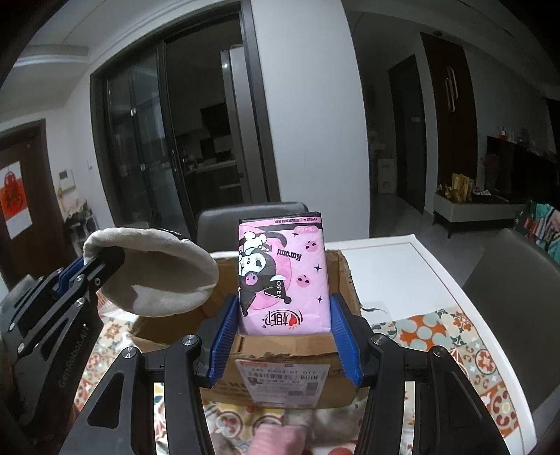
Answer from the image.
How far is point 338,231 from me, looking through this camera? 144.0 cm.
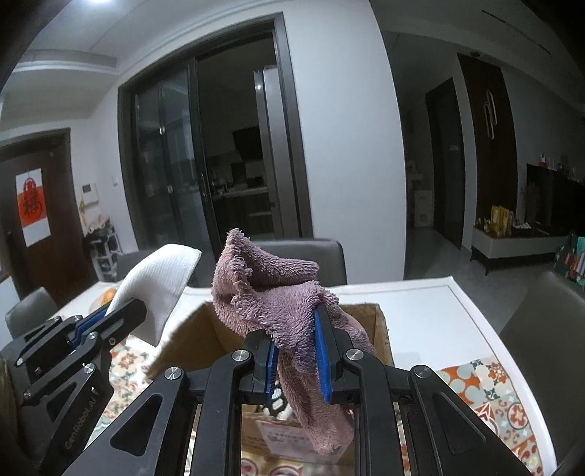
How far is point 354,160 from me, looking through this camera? 117.2 cm.
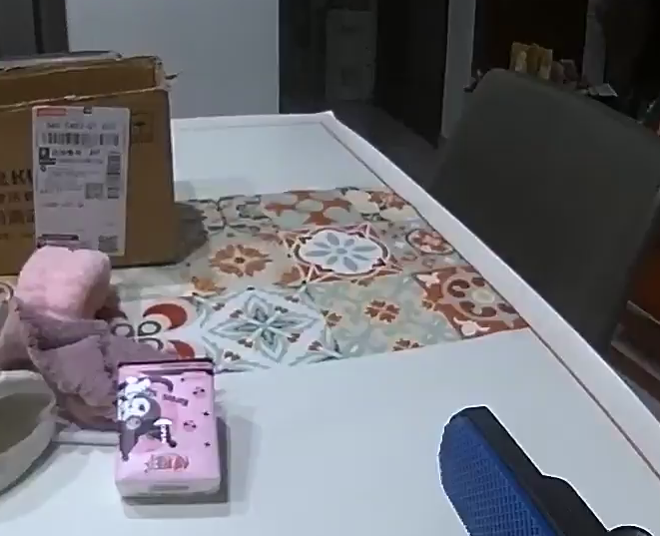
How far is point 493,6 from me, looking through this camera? 254.4 cm.
